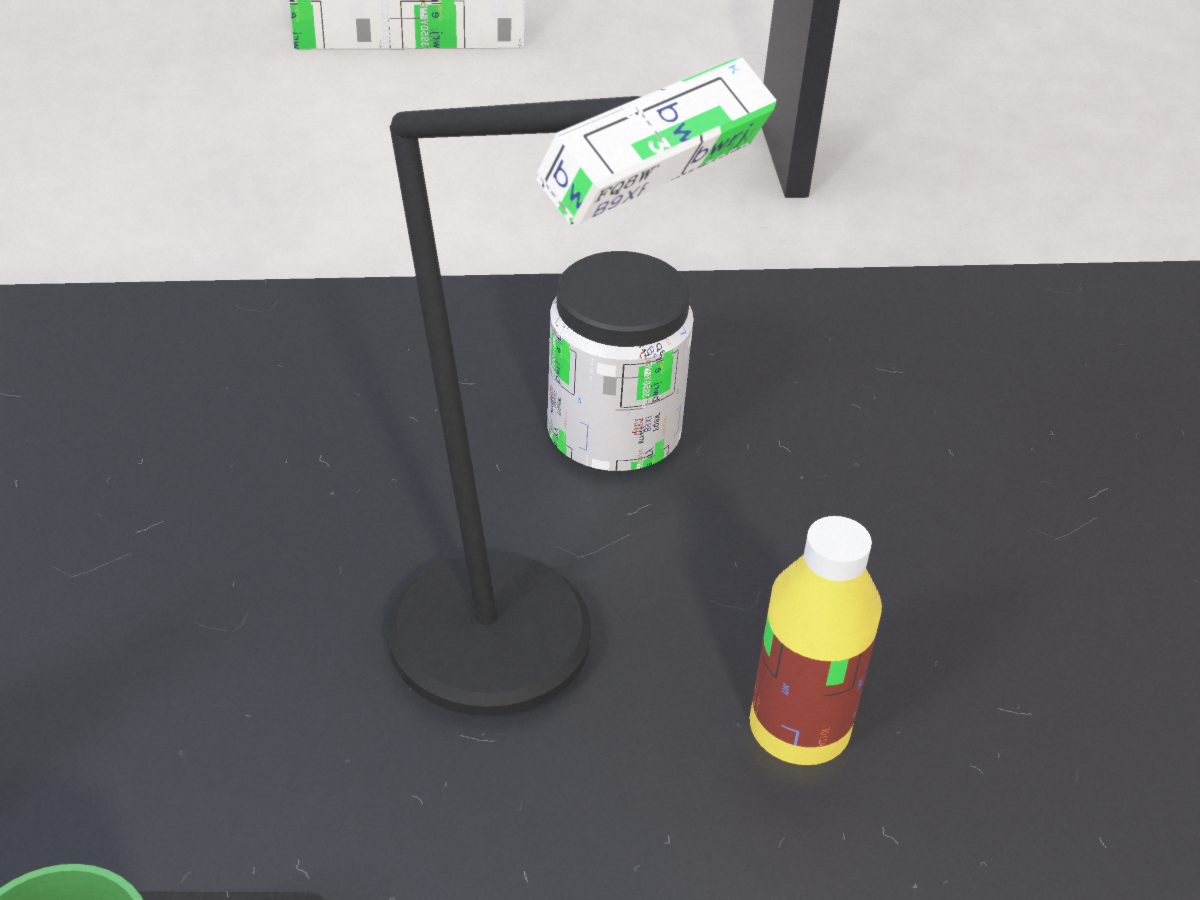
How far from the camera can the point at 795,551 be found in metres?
0.915

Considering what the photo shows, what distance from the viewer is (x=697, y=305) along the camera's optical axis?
1090mm

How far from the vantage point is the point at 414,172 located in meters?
0.693

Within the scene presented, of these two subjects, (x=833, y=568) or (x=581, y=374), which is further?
(x=581, y=374)

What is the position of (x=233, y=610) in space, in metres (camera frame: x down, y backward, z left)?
(0.090, -0.862, 0.205)

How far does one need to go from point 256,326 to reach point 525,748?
15.61 inches

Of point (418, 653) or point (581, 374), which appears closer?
point (418, 653)

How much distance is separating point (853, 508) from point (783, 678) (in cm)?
20.6

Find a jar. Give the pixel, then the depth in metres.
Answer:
(618,360), 0.892 metres

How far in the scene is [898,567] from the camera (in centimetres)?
90.9

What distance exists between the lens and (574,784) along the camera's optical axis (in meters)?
0.786

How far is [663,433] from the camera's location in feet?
3.101

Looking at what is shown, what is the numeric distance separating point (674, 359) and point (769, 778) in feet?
0.833

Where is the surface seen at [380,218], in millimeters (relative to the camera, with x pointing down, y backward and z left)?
(-337, -2244, 319)

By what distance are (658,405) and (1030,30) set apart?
2.120 metres

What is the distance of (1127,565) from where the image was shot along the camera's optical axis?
0.919 meters

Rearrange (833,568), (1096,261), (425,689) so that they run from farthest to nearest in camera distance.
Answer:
(1096,261) → (425,689) → (833,568)

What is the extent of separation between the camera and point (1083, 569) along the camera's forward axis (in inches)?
36.01
